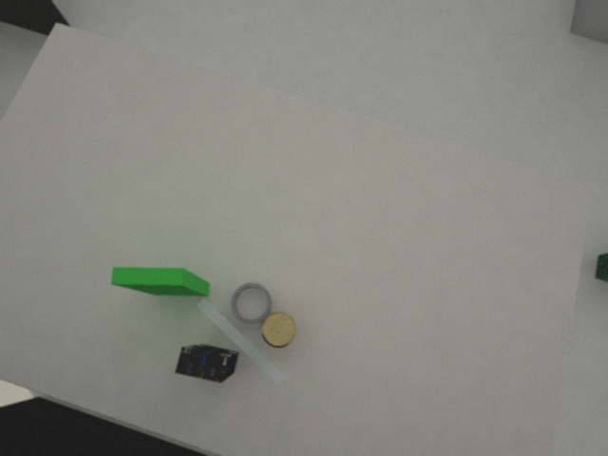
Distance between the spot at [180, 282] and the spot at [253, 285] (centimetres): 25.4
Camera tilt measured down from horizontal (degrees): 76
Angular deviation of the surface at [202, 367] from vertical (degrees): 90
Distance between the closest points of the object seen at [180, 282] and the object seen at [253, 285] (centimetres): 5.8
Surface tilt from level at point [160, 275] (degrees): 0
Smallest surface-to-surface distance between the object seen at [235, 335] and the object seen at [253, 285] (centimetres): 2.0
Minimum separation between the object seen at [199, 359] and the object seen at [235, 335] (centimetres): 0.8
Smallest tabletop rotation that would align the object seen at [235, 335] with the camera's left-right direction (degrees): 42
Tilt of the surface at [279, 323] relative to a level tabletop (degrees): 0
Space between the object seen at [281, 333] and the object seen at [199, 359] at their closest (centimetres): 7.0
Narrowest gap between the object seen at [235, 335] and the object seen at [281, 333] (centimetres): 3.2
